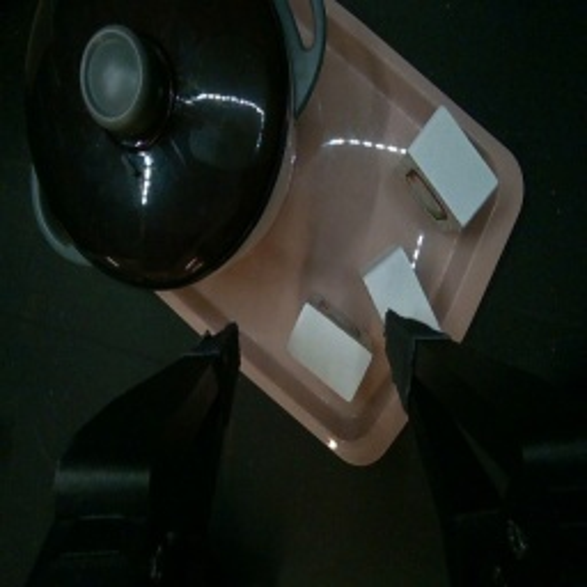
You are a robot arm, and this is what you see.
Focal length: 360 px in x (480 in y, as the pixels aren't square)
Estimate the camera's range to the pink tray @ (457, 276). In inches, please. Answer: 8.4 in
Find how much deeper the spot at pixel (85, 303) is than the spot at pixel (519, 501) in this image. In inches, please. Answer: 6.4 in
Give me the range from the camera to the spot at pixel (381, 423). In inches, please. Answer: 8.5 in
I want to know how far the spot at pixel (505, 290) is from the camera. In inches, please. Answer: 8.5 in
Give the depth of the spot at pixel (402, 47) relative to the camera. In inches, please. Answer: 8.5 in
At what distance from the camera does the spot at pixel (512, 411) appear? In inches, please. Answer: 3.0 in
How distant is the pink tray @ (457, 276) from the spot at pixel (402, 47)? In inches, please. Answer: 4.3 in
